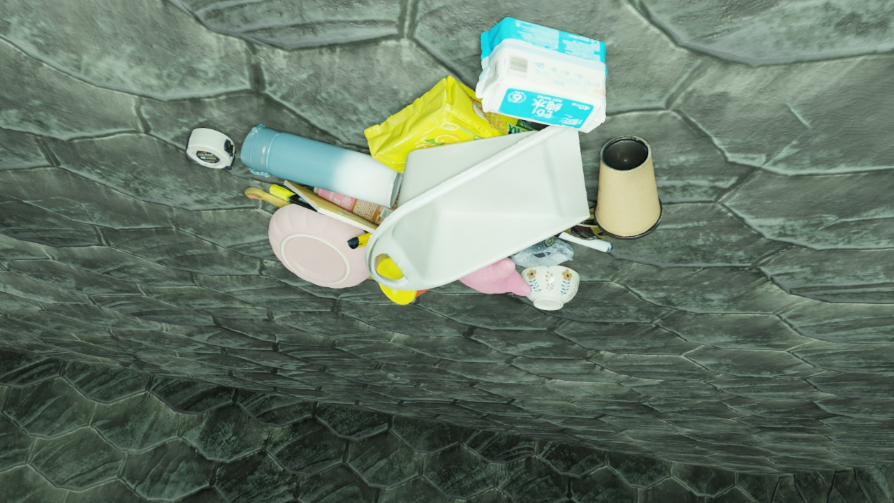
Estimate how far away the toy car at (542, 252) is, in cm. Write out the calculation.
Edges: (516, 265), (571, 245)
Physical size across the view: about 10.2 cm
Size in the image = sqrt((571 - 516)^2 + (265 - 245)^2) = 59 px
Focal length: about 640 px
Depth = focal length * physical size / size in the image = 640 * 10.2 / 59 = 110.6 cm
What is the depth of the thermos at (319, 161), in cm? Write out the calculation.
Edges: (242, 145), (398, 188)
Physical size across the view: about 22.3 cm
Size in the image = sqrt((398 - 242)^2 + (188 - 145)^2) = 162 px
Depth = focal length * physical size / size in the image = 640 * 22.3 / 162 = 88.1 cm
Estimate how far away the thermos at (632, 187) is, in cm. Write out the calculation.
Edges: (628, 136), (627, 238)
Physical size across the view: about 13.6 cm
Size in the image = sqrt((628 - 627)^2 + (238 - 136)^2) = 102 px
Depth = focal length * physical size / size in the image = 640 * 13.6 / 102 = 85.3 cm
